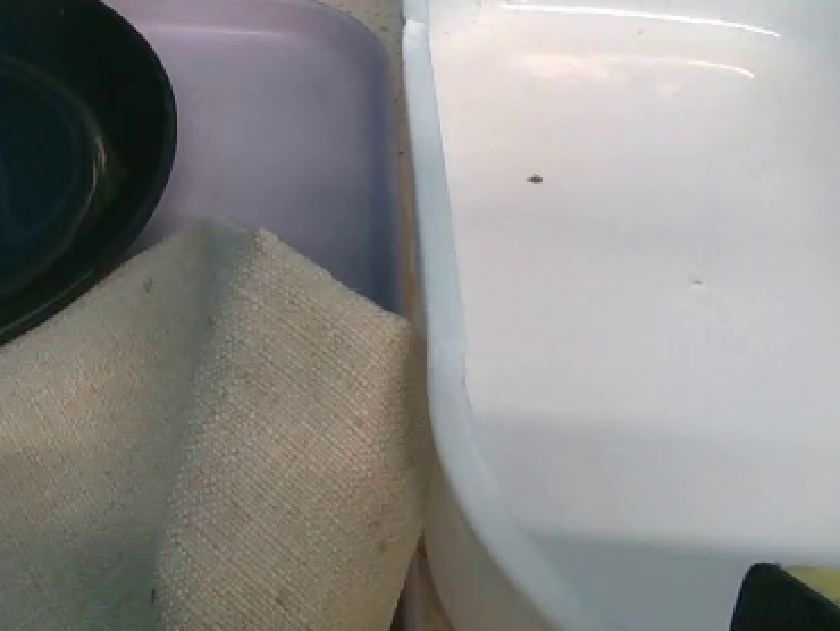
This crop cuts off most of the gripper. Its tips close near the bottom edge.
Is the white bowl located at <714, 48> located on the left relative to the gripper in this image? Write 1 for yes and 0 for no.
0

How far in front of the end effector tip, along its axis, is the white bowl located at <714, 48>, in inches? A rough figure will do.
9 in.

